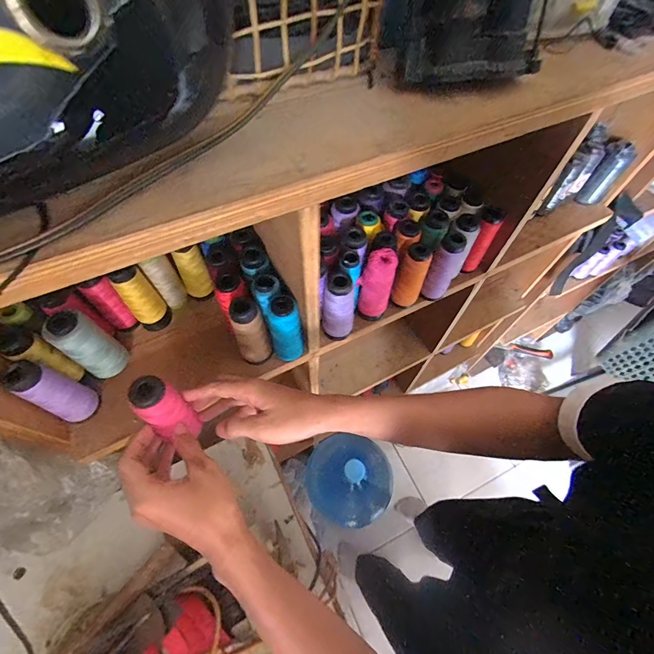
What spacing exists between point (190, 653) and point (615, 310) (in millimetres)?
1891

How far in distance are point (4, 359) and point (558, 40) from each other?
67.9 centimetres

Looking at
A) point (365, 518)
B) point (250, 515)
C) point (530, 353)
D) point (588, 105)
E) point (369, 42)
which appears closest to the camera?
point (369, 42)

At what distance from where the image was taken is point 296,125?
0.28 m

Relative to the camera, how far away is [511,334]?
1281mm

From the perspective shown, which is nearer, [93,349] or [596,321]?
[93,349]

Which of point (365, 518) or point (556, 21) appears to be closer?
point (556, 21)

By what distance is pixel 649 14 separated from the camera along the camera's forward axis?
14.85 inches

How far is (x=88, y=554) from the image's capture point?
56.3cm

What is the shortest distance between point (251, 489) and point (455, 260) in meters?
0.53

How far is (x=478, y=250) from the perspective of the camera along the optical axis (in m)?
0.53

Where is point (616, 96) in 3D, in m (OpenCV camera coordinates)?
(0.304, -0.241, 0.351)

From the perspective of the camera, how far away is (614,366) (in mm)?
1011

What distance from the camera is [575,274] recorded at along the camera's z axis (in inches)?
38.01

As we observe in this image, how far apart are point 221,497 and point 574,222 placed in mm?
774

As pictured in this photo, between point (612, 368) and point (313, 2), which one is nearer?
point (313, 2)

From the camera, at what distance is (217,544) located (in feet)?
0.94

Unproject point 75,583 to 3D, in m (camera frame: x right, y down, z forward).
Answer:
(-0.400, 0.409, 0.534)

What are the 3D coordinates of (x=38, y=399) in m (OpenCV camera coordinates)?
(-0.309, 0.077, 0.360)

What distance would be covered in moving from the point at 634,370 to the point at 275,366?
1.06 metres

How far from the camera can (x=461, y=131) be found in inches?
11.16

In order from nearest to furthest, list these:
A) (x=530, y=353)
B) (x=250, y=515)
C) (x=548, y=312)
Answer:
(x=250, y=515) → (x=548, y=312) → (x=530, y=353)

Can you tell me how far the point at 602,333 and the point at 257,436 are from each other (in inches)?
69.26
